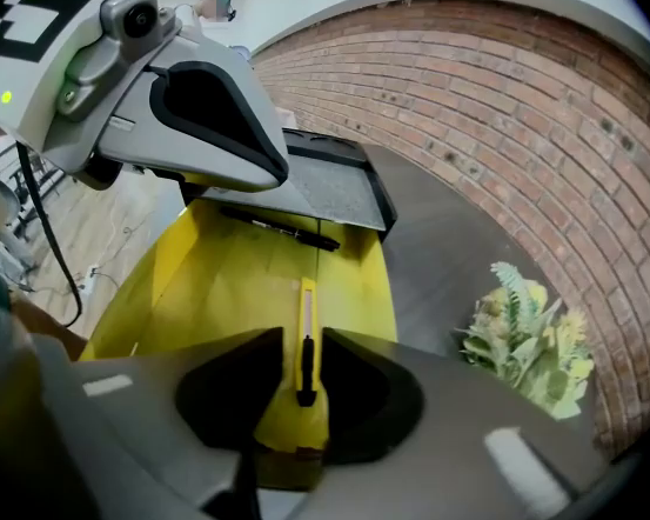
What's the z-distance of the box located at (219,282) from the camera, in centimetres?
Roughly 14.7 cm.
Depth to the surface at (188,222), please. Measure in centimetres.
Roughly 14.4 cm.
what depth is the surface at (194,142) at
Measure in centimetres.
Roughly 6.0 cm.
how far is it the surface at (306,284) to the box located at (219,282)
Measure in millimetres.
Roughly 81 mm.
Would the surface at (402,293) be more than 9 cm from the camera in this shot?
Yep.
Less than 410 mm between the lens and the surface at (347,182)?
Yep.
